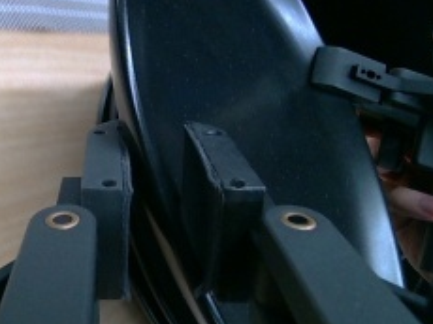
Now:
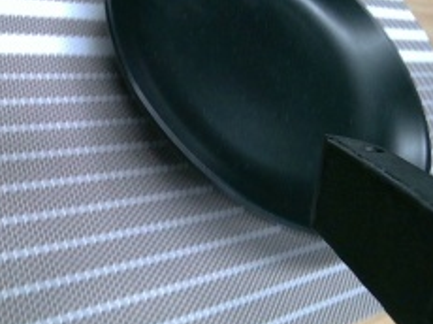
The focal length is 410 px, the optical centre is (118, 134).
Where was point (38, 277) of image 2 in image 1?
out of view
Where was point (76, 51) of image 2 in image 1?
out of view
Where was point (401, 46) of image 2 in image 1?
out of view
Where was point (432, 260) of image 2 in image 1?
on the gripper
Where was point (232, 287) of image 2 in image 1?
out of view
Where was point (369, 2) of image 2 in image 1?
out of view
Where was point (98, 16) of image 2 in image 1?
out of view
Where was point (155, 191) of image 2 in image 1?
out of view
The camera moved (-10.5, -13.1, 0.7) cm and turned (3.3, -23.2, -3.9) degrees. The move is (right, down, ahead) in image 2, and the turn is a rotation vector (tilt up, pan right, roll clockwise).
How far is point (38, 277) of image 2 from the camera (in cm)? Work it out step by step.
Match in image 1: out of view, so can't triangulate
Estimated depth: about 14.9 cm
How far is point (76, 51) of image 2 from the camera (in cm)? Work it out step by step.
Match in image 1: out of view, so can't triangulate
Estimated depth: about 20.1 cm
